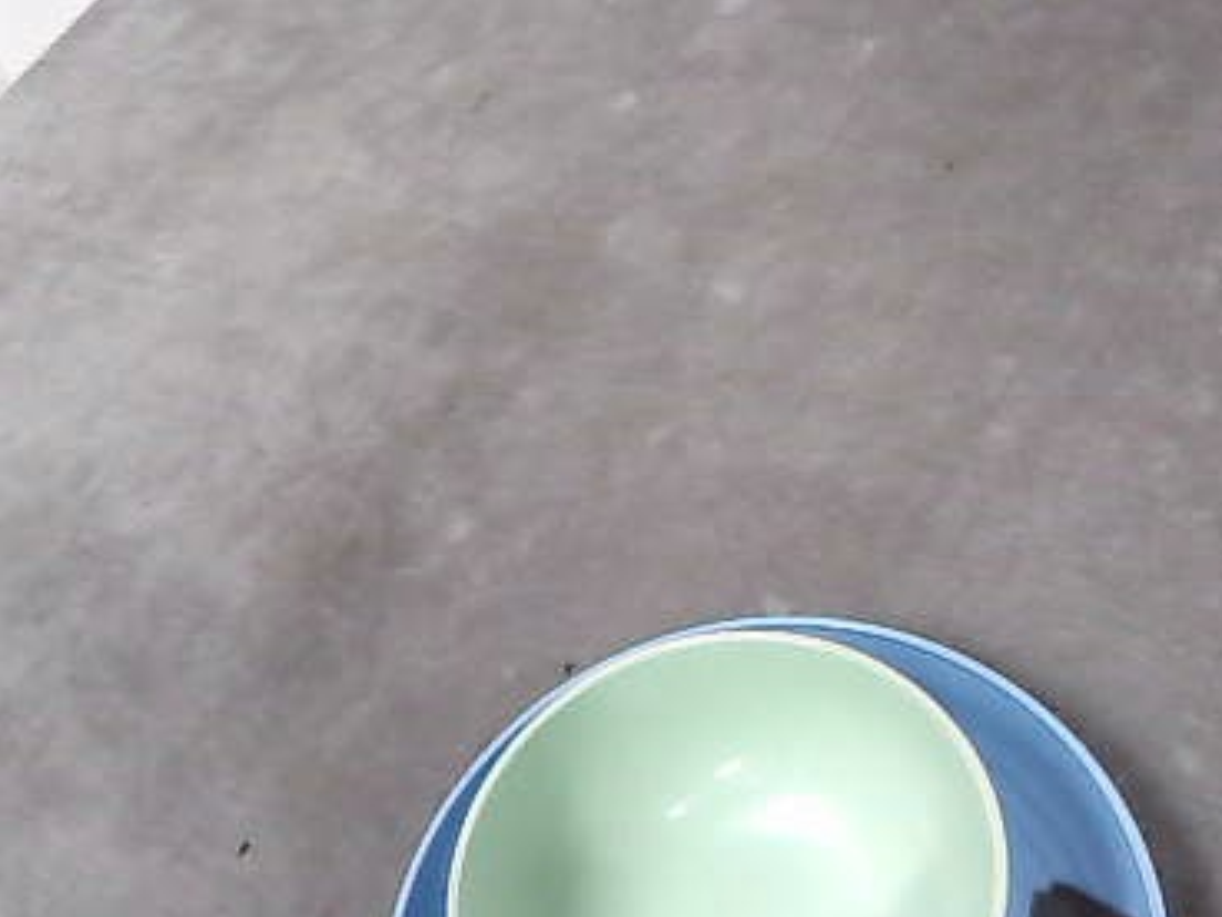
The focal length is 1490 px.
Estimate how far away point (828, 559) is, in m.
0.47
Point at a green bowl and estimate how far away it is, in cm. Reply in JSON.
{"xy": [732, 865], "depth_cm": 41.5}
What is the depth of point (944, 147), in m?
0.56
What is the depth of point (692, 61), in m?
0.64
